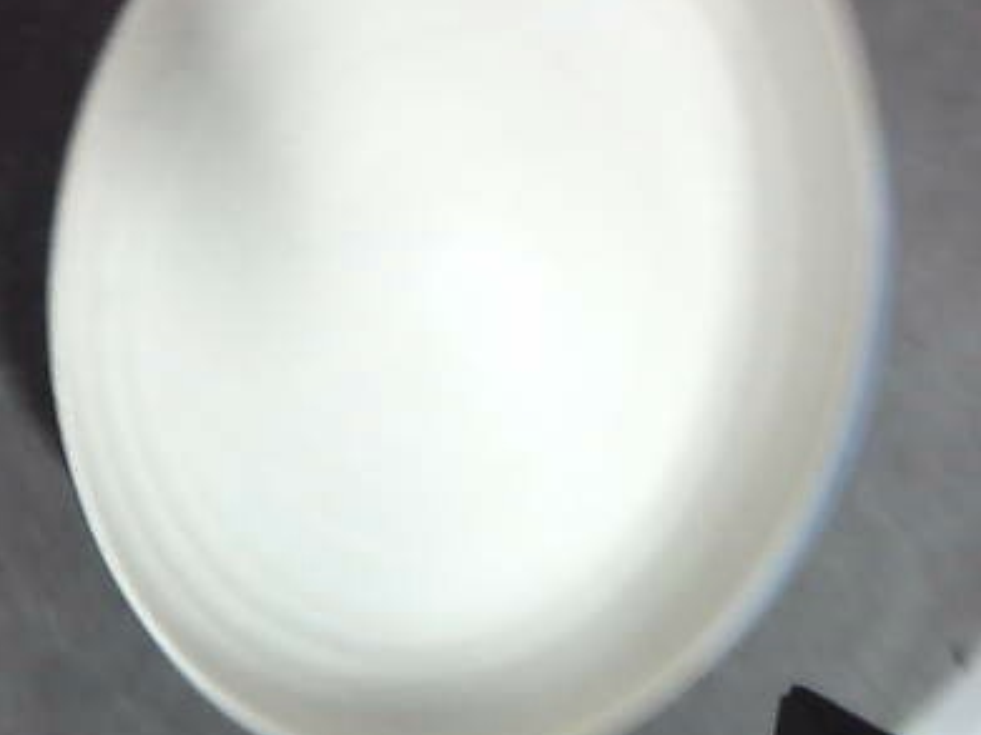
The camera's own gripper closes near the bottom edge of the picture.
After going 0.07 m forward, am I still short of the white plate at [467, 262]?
Yes.
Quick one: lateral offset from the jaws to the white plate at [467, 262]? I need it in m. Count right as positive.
0.023
